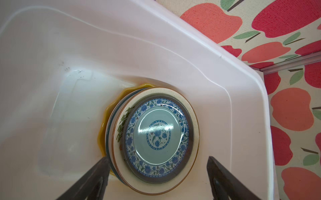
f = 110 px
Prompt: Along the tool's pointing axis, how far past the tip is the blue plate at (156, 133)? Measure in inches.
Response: 4.3 in more.

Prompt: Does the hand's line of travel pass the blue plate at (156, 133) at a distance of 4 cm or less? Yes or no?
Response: no

